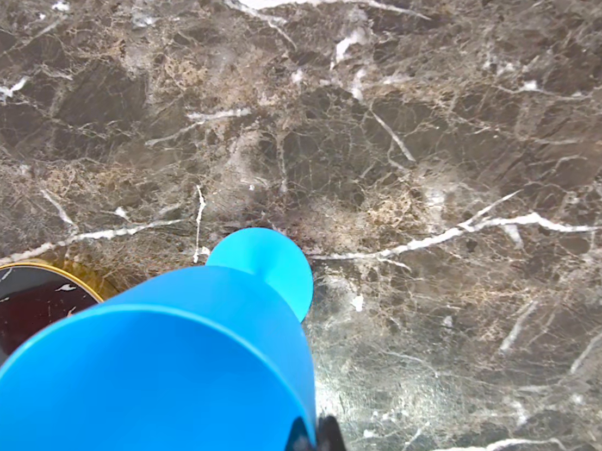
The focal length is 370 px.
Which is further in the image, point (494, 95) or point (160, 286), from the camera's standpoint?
point (494, 95)

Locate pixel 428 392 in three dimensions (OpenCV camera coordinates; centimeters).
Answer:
(10.0, 12.1, 27.9)

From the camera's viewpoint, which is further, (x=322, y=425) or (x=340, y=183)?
(x=340, y=183)

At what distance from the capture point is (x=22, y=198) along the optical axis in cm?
29.2

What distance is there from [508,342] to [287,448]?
24.9 cm

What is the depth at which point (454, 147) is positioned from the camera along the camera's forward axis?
25.7 cm

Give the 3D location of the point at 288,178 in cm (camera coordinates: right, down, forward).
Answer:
(-0.9, -3.2, 27.0)

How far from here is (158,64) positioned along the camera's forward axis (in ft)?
0.89

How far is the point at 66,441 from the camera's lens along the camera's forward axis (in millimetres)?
107

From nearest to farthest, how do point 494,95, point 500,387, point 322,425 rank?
point 322,425 → point 494,95 → point 500,387

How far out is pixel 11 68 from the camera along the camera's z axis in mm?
281

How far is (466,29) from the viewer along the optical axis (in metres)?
0.25

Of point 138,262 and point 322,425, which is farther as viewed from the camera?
point 138,262

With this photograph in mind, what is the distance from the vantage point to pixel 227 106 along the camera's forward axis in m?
0.27

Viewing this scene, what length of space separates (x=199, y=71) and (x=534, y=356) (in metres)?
0.32

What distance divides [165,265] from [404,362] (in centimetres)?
19.8

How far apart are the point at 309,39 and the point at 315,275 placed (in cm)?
15.9

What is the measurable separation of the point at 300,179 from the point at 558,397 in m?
0.25

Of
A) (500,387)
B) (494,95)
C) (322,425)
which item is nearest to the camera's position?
(322,425)

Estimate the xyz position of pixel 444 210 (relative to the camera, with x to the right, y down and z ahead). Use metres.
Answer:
(0.105, -0.010, 0.262)

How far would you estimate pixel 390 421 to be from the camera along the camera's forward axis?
0.934ft

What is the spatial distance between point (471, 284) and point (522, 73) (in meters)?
0.14

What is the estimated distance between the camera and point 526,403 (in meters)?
0.27
